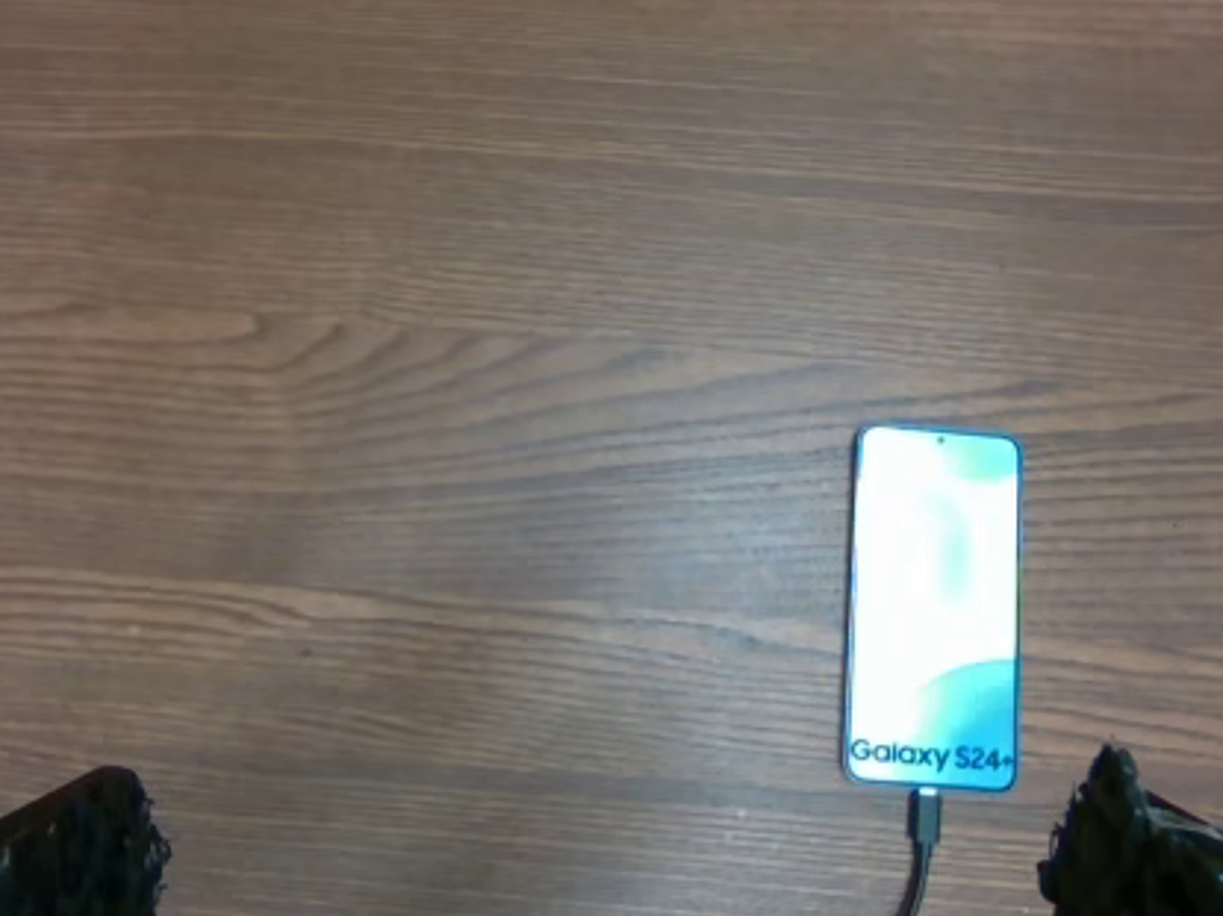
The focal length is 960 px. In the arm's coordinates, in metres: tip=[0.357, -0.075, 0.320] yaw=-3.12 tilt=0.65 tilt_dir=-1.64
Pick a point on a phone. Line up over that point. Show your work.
Phone: at (932, 637)
Where the gripper would land: (570, 706)
Gap right in the picture ≈ 0.158 m
Gap up in the picture ≈ 0.032 m
Picture right, in the arm's axes = (cos(yaw), sin(yaw)) = (cos(-3.12), sin(-3.12)) = (-1.000, -0.022)
Picture up, in the arm's axes = (-sin(yaw), cos(yaw)) = (0.022, -1.000)
Move = gap right × picture right + gap up × picture up = 0.158 × (-1.000, -0.022) + 0.032 × (0.022, -1.000) = (-0.157, -0.035) m
Goal = tip + move = (0.357, -0.075) + (-0.157, -0.035) = (0.200, -0.110) m
Distance to move = √((-0.157)² + (-0.035)²) = 0.161 m
Lined up before the move (within 0.02 m)? 0.161 ≥ 0.02, so no
